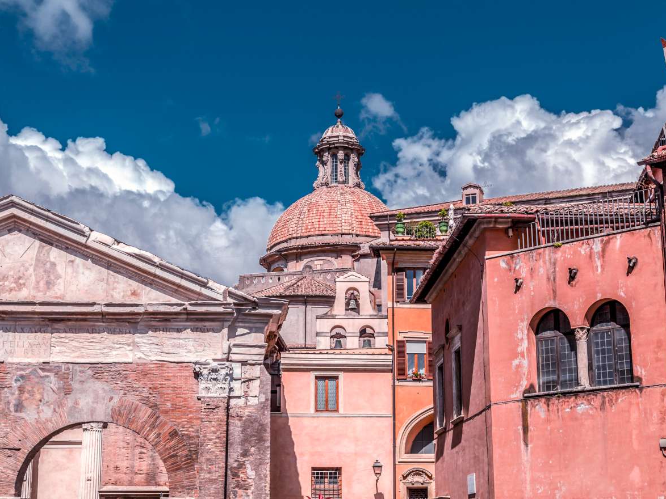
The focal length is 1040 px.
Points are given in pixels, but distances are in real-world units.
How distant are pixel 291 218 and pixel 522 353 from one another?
167ft

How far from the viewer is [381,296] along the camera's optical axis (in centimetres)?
4337

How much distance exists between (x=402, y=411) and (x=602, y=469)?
1787 cm

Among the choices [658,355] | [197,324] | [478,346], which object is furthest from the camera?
[197,324]

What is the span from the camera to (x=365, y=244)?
5996cm

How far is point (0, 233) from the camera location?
23.6 m

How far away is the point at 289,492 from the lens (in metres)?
32.3

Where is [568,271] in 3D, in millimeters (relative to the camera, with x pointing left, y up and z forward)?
(-4035, -385, 17812)

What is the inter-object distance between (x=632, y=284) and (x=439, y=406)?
8741 millimetres

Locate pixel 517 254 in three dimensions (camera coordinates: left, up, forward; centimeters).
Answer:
(-333, -9, 1874)

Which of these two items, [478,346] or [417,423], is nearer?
[478,346]

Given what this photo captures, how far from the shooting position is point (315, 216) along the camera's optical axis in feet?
221

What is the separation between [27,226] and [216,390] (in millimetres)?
5745

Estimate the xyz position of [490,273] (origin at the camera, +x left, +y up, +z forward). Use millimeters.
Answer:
(-2900, -443, 19066)

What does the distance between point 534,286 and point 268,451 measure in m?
7.39

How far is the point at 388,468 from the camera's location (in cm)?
3331

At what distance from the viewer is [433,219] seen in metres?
50.1

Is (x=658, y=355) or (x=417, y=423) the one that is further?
(x=417, y=423)

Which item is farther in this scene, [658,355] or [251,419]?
[251,419]

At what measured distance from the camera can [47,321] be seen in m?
23.2

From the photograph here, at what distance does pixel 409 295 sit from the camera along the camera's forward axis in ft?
123

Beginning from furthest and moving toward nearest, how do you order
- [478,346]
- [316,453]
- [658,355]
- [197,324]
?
[316,453]
[197,324]
[478,346]
[658,355]

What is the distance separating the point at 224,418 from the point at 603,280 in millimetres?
9270
